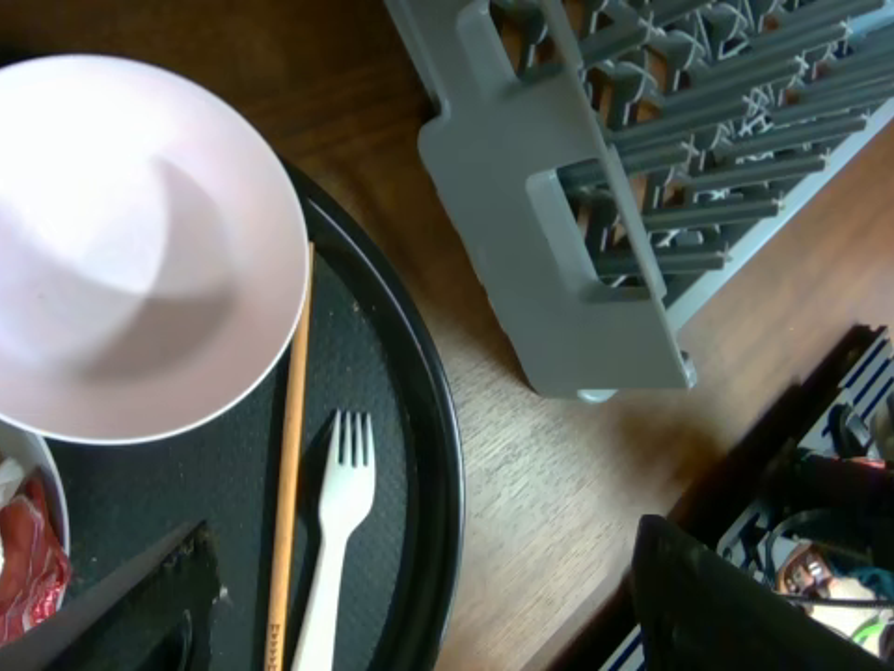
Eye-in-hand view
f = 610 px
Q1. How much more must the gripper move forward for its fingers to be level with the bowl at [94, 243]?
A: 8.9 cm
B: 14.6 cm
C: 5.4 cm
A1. B

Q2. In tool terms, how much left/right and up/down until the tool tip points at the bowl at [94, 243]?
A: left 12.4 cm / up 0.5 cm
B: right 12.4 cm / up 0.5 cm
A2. A

